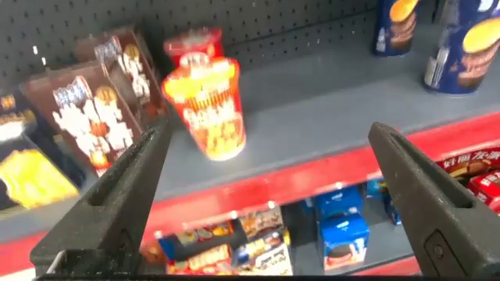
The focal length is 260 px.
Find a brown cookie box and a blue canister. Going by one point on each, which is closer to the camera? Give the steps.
Brown cookie box: pixel (82, 96), depth ≈ 26.9 cm
Blue canister: pixel (396, 15), depth ≈ 40.9 cm
Depths: 26.9 < 40.9
Closer: brown cookie box
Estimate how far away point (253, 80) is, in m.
0.486
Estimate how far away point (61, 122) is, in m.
0.285
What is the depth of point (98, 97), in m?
0.272
